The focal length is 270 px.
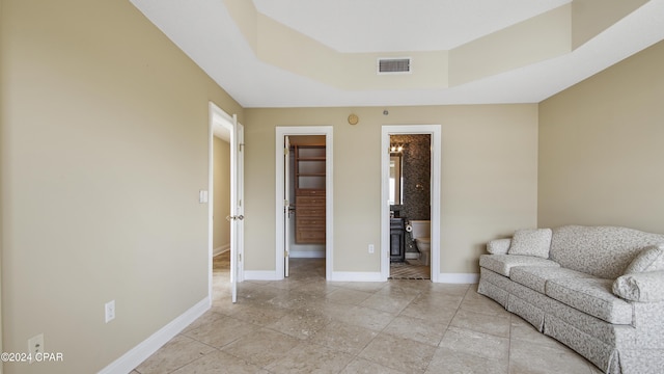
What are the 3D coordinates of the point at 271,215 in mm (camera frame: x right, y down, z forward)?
(-864, 406, 3797)

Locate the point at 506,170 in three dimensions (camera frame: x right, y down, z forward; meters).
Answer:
(2.34, -0.21, 3.56)

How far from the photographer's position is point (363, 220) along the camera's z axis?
12.3ft

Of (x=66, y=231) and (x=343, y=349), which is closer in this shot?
(x=66, y=231)

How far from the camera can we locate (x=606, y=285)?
204 cm

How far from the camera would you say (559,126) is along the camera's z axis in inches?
124

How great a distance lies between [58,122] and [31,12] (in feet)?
1.58

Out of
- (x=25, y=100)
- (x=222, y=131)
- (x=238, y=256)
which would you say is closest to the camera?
(x=25, y=100)

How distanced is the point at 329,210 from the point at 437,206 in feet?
4.84

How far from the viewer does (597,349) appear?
184 centimetres

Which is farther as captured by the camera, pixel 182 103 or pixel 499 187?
pixel 499 187

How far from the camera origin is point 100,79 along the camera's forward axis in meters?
1.56

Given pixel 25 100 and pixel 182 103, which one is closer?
pixel 25 100

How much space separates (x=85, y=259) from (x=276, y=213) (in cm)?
237

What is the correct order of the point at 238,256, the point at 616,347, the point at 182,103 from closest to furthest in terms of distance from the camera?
1. the point at 616,347
2. the point at 182,103
3. the point at 238,256

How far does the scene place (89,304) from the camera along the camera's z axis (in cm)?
150

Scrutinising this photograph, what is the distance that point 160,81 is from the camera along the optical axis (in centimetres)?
207

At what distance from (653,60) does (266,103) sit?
12.5 ft

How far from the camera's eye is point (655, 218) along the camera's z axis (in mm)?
2209

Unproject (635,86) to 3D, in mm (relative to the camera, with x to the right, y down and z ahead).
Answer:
(2643, -872, 2324)

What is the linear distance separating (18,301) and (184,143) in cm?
150

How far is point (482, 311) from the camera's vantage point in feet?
9.06

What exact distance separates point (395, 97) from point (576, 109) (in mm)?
1947
